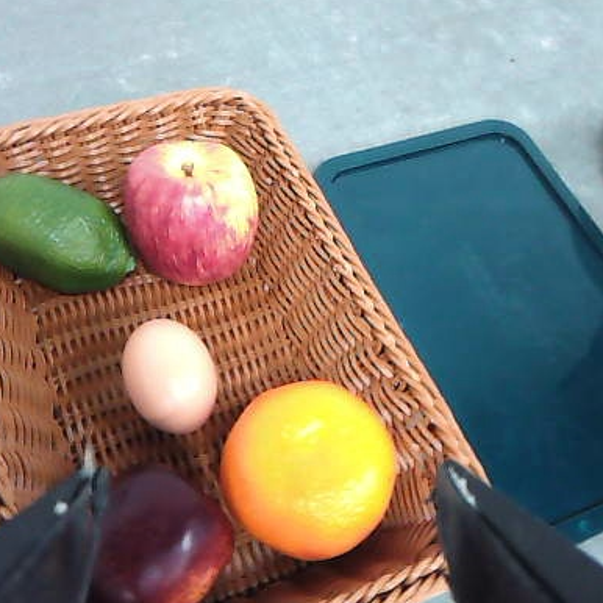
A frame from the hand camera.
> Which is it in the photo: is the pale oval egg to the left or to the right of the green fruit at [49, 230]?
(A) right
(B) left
A
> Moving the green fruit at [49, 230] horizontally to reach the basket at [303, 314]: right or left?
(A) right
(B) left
A
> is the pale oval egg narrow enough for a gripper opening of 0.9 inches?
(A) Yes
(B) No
B
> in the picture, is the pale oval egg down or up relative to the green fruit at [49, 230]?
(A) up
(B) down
B
